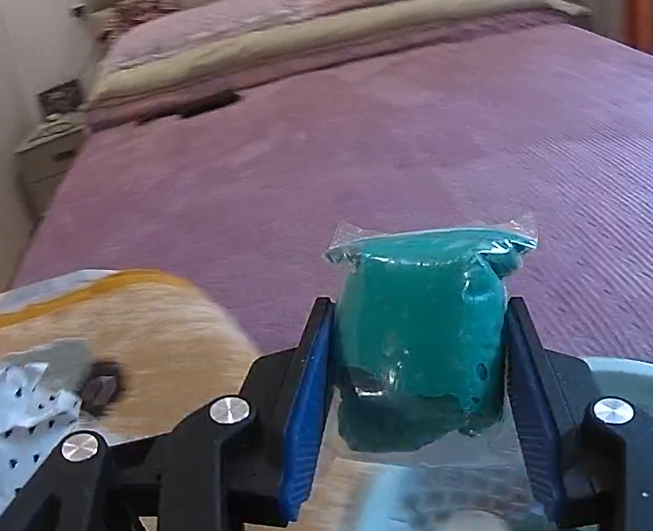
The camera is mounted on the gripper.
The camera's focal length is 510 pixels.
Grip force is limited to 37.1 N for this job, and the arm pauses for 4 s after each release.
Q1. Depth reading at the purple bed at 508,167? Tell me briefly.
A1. 85 centimetres from the camera.

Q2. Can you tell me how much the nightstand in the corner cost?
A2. No, I can't tell the nightstand's price from a photo.

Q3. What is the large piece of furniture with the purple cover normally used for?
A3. It is a bed, normally used for sleeping or resting.

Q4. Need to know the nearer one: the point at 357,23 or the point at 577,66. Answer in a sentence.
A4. The point at 577,66 is the nearer one.

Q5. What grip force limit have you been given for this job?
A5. My grip force limit for this job is 37.1 N.

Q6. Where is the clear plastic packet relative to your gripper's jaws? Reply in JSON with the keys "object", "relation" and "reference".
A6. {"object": "clear plastic packet", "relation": "between", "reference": "gripper jaws"}

